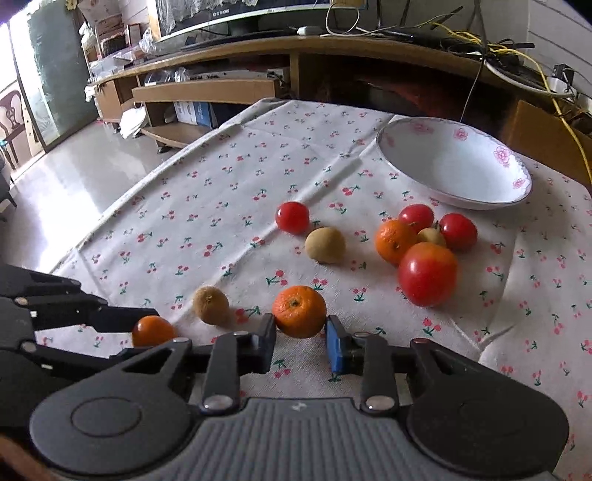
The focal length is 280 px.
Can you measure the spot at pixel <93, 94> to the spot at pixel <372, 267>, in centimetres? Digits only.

194.0

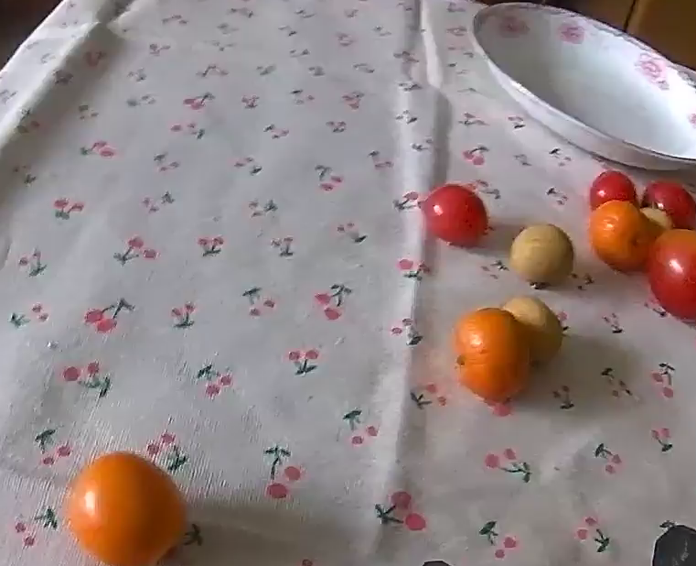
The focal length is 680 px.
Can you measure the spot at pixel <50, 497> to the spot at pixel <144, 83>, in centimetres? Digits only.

24.9

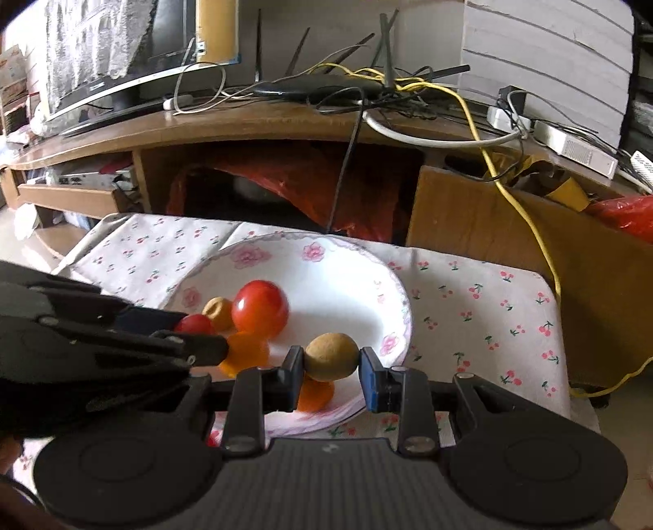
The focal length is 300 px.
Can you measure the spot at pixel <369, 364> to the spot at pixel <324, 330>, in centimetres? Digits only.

11.4

